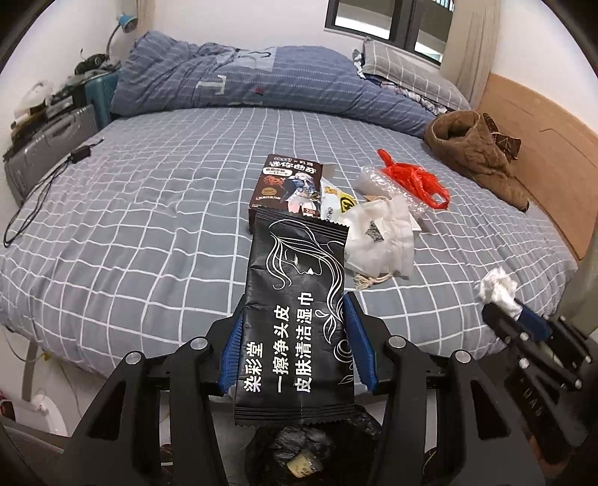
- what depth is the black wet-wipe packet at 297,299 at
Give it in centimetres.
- 10.9 cm
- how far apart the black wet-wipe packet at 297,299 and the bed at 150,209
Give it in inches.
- 12.0 in
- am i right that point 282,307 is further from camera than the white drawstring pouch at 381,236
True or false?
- False
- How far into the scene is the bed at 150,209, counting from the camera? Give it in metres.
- 0.298 m
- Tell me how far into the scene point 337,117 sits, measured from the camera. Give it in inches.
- 33.3 in
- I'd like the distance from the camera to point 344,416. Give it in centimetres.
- 8.2 cm
